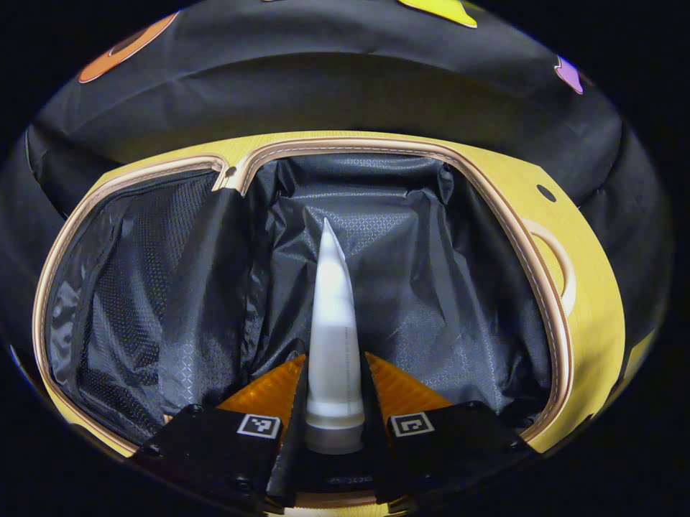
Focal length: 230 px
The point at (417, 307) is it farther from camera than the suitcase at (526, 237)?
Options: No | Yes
Yes
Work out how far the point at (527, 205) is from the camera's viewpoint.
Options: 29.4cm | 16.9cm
29.4cm
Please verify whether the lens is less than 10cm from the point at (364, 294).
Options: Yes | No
No
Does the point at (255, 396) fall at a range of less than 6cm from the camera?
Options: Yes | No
No
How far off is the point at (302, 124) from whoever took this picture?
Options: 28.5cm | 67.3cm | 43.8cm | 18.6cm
28.5cm
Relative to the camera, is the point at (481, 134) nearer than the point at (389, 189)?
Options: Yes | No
No
